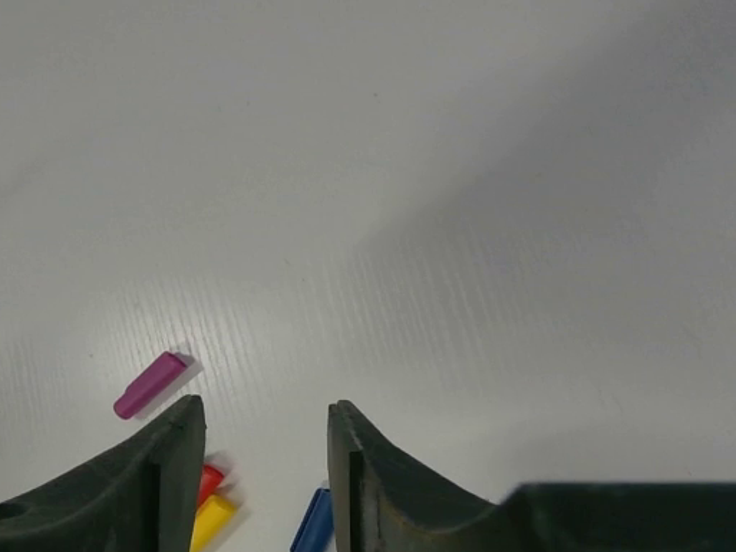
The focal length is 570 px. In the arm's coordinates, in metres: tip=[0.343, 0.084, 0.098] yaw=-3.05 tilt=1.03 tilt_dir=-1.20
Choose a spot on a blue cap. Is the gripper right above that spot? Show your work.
Blue cap: pixel (316, 529)
Spot straight below the gripper: (371, 398)
Gap right in the image ≈ -0.021 m
Gap up in the image ≈ -0.052 m
Image right, in the arm's axes = (cos(yaw), sin(yaw)) = (cos(-3.05), sin(-3.05)) = (-0.996, -0.091)
Image up, in the arm's axes = (-sin(yaw), cos(yaw)) = (0.091, -0.996)
Move = gap right · image right + gap up · image up = -0.021 · (-0.996, -0.091) + (-0.052) · (0.091, -0.996) = (0.016, 0.054) m
Target = tip + move = (0.343, 0.084) + (0.016, 0.054) = (0.359, 0.138) m
Distance to move = √(0.016² + 0.054²) = 0.056 m
Lined up (within 0.02 m)? 0.056 ≥ 0.02, so no
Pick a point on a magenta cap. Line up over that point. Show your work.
Magenta cap: pixel (167, 366)
Spot straight below the gripper: (371, 398)
Gap right in the image ≈ -0.096 m
Gap up in the image ≈ 0.014 m
Image right, in the arm's axes = (cos(yaw), sin(yaw)) = (cos(-3.05), sin(-3.05)) = (-0.996, -0.091)
Image up, in the arm's axes = (-sin(yaw), cos(yaw)) = (0.091, -0.996)
Move = gap right · image right + gap up · image up = -0.096 · (-0.996, -0.091) + 0.014 · (0.091, -0.996) = (0.097, -0.005) m
Target = tip + move = (0.343, 0.084) + (0.097, -0.005) = (0.440, 0.079) m
Distance to move = √(0.097² + (-0.005)²) = 0.097 m
Lined up before moving (within 0.02 m)? 0.097 ≥ 0.02, so no
